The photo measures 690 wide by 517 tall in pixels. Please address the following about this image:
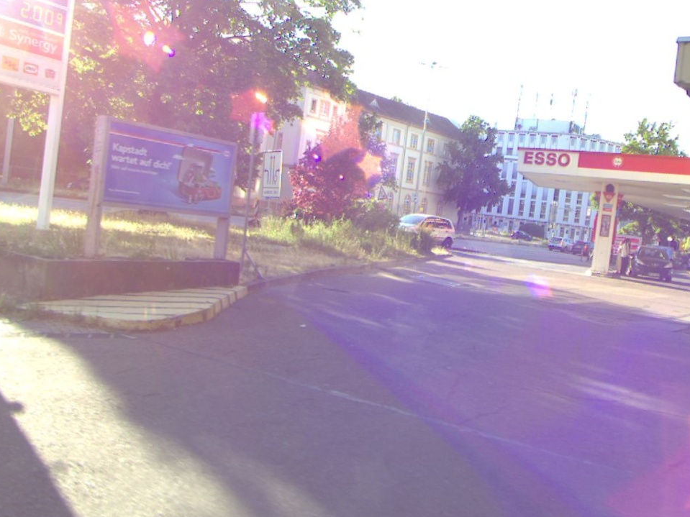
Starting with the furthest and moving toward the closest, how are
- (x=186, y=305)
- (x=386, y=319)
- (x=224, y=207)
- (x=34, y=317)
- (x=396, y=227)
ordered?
(x=396, y=227)
(x=224, y=207)
(x=386, y=319)
(x=186, y=305)
(x=34, y=317)

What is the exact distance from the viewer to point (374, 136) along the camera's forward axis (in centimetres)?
7374

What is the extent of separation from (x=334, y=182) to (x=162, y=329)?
1721cm

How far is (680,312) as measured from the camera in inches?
588

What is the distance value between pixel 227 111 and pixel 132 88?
2.57 meters

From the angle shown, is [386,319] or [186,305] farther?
[386,319]

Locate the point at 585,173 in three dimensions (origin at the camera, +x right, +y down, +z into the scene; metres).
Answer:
(8.93, -3.02, 25.51)

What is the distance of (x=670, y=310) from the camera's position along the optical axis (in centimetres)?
1506

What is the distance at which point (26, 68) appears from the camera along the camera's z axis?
1382 cm

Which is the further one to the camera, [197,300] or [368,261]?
[368,261]

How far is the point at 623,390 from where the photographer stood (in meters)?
6.21

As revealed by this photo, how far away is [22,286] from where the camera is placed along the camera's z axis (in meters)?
7.55

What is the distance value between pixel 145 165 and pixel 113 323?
236cm

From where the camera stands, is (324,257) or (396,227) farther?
(396,227)

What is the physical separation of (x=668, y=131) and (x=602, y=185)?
97.1 feet

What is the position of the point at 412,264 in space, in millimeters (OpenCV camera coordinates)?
(1961, 161, 20170)

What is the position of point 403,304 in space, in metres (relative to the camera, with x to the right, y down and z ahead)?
(0.87, 0.65, 10.35)

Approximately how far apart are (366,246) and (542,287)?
5216 millimetres

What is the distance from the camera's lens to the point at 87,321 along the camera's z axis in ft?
21.5

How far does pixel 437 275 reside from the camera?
1716 cm

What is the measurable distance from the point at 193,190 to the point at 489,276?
1182 cm

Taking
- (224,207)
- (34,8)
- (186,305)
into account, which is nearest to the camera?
(186,305)

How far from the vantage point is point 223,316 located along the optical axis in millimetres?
7662
